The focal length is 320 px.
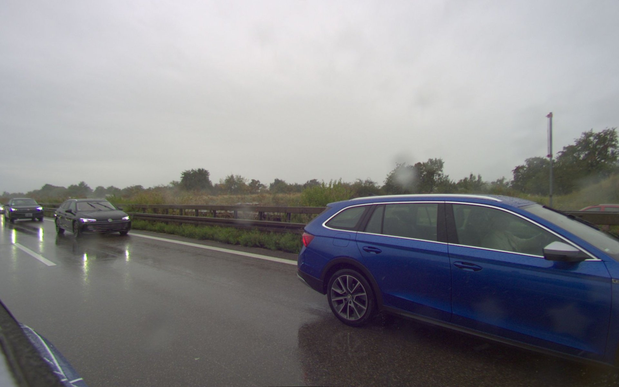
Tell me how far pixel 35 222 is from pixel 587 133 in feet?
261

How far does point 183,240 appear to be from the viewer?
11.9m

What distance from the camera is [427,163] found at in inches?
2743

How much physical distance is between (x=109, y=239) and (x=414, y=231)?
12608 millimetres

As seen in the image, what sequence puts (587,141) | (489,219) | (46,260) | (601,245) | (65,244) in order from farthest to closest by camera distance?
(587,141)
(65,244)
(46,260)
(601,245)
(489,219)

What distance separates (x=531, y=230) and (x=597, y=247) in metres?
0.64

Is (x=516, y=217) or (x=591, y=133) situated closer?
(x=516, y=217)

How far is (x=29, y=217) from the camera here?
22690 mm

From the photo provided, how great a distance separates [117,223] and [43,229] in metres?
7.82

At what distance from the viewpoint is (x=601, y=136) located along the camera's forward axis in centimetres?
5694

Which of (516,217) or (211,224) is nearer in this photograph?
(516,217)

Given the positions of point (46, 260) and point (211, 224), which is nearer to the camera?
point (46, 260)

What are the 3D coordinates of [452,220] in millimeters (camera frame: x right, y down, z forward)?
(1461, 272, 3185)

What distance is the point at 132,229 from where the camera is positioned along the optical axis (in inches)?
617

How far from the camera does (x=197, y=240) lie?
11.8 meters

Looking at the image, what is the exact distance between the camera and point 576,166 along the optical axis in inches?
2000

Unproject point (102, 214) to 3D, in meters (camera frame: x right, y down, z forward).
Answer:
(-7.95, 0.83, 12.64)

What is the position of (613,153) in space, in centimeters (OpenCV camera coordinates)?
(5275, -641, 5496)

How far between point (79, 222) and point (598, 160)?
252 ft

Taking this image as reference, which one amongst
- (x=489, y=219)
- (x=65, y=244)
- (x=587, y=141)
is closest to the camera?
(x=489, y=219)

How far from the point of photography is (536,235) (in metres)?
2.56

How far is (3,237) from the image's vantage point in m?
13.2

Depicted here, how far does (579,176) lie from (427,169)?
80.5 feet
